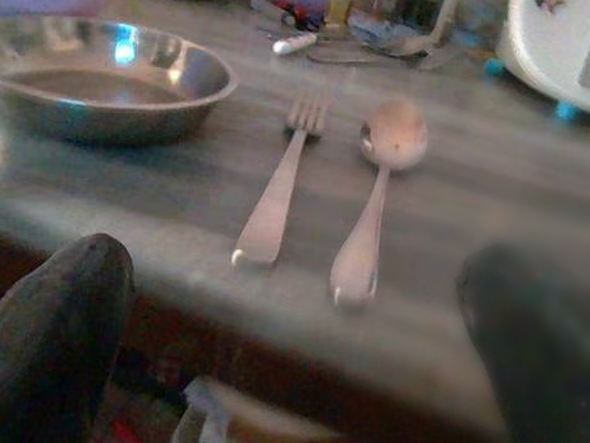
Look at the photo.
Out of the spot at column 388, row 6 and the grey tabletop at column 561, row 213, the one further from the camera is the spot at column 388, row 6.
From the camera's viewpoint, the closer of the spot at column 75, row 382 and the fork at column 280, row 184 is the spot at column 75, row 382.
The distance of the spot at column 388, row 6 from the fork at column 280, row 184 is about 0.54 m.
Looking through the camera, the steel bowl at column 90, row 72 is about 0.29 m away.
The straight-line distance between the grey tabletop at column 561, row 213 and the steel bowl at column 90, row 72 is 0.28 m.
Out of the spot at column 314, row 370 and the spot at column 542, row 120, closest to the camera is the spot at column 314, row 370.
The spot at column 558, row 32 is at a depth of 0.49 m.
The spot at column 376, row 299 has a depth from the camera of 0.19 m.
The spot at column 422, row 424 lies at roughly 0.17 m from the camera.
